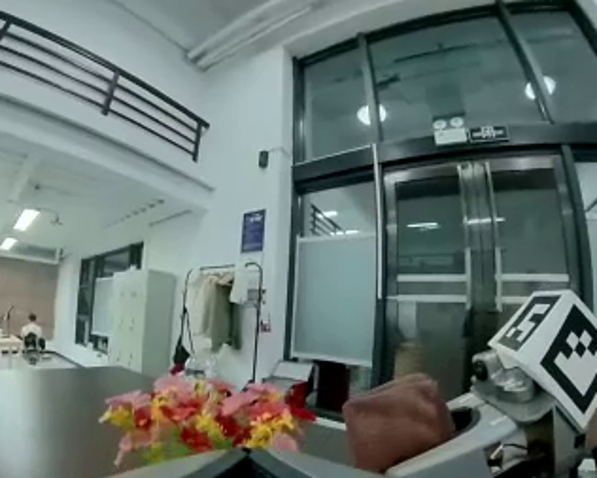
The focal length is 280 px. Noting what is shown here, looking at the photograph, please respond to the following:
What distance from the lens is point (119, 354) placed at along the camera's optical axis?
3.04 m

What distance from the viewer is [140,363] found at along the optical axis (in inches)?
110.10

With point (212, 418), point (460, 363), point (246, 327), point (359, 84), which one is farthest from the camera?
point (359, 84)

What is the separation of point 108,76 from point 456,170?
12.349ft

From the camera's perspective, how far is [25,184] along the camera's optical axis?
8.459ft

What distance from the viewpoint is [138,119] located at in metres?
3.07

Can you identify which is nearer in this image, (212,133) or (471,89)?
(471,89)

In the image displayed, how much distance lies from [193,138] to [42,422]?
3971mm

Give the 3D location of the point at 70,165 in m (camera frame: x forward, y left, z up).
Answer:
(2.327, 2.164, 0.852)

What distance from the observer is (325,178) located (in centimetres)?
325.7

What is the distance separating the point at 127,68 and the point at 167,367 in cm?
377.8

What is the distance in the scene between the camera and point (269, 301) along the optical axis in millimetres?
2734

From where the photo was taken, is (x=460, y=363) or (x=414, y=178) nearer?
(x=460, y=363)

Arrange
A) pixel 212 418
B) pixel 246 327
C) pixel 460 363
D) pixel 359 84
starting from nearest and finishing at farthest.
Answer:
pixel 212 418, pixel 460 363, pixel 246 327, pixel 359 84

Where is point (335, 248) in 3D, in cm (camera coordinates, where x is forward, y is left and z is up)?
(301.8, -38.2, -9.2)

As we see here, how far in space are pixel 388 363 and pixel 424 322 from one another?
19.03 inches

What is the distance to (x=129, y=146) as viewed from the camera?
2.62 meters

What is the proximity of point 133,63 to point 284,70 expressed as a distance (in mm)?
1877

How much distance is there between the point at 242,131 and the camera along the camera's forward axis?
3.62 m

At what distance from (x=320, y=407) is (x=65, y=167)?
3654 millimetres

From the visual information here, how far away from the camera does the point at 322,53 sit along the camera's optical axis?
154.43 inches

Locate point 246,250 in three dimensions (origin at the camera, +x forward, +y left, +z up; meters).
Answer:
(3.055, 0.553, -0.112)
